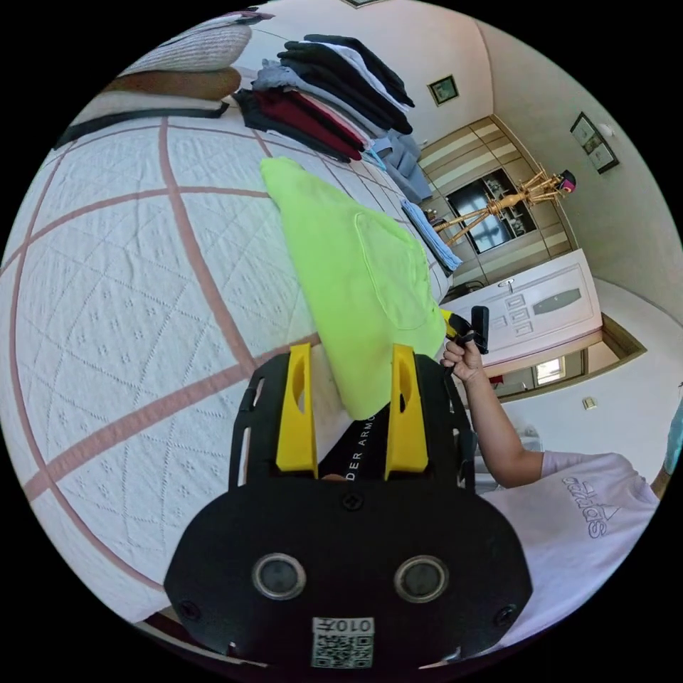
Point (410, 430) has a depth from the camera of 7 cm.
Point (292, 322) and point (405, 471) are 20 cm apart.
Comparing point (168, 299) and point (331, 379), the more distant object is point (331, 379).
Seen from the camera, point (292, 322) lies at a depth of 22 cm.
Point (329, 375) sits 25 cm from the camera.
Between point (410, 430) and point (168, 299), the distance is 20 cm.
